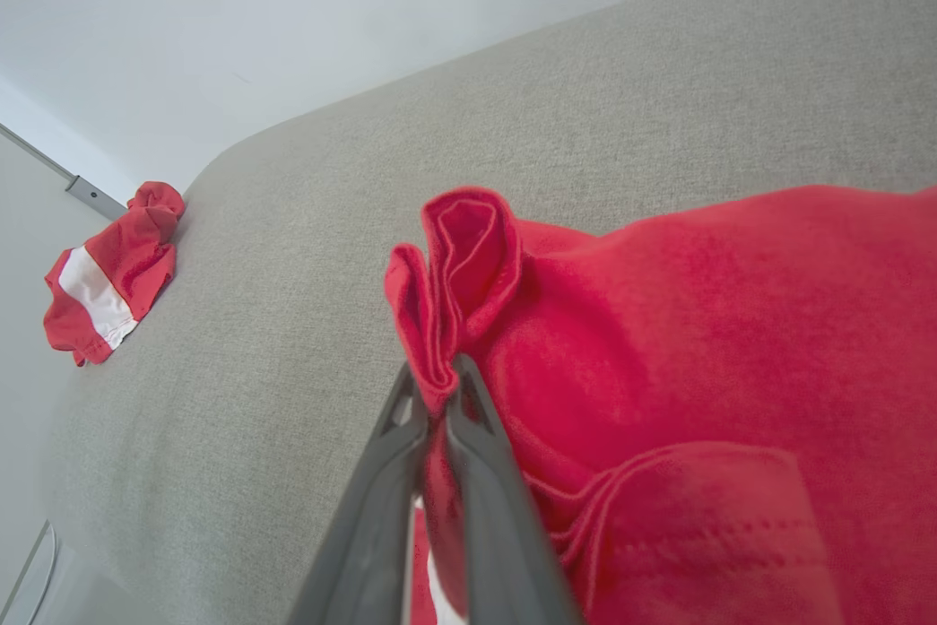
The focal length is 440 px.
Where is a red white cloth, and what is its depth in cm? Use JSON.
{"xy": [113, 270], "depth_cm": 42.8}
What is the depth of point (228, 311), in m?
0.33
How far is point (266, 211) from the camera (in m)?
0.38
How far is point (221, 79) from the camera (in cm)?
66.0
